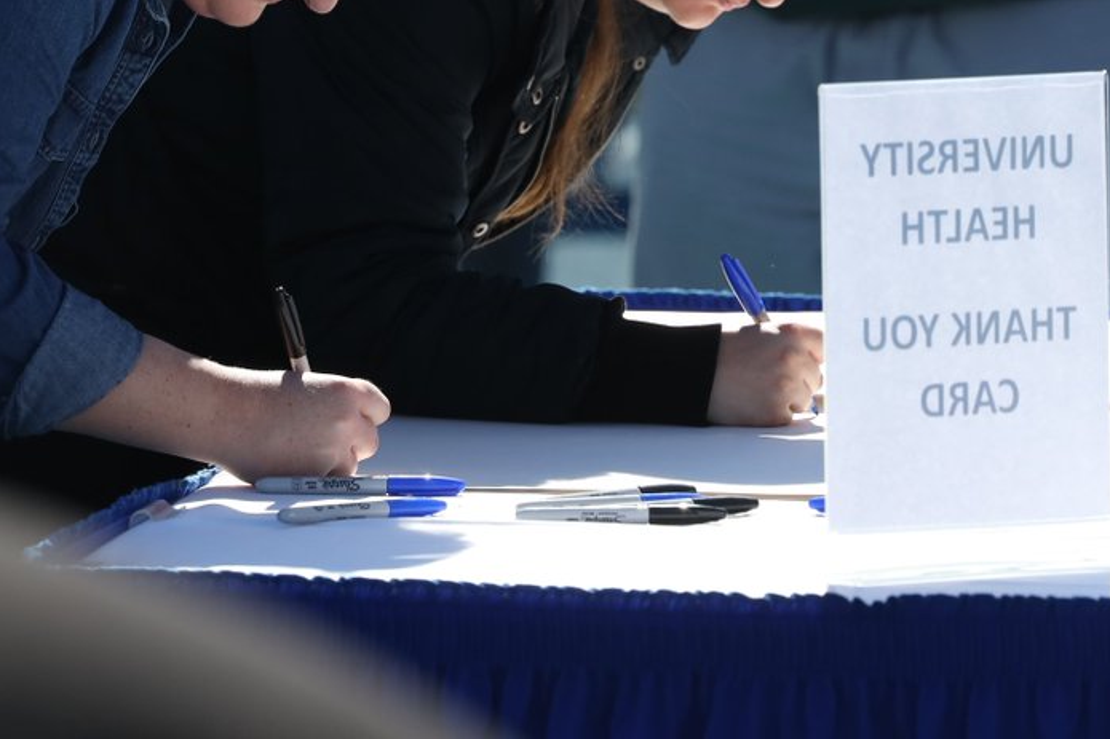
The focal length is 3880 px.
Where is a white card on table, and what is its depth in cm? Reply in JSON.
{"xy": [967, 299], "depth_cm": 226.4}
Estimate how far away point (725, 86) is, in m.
3.69
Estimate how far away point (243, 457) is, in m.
2.42
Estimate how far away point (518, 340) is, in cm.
263.0
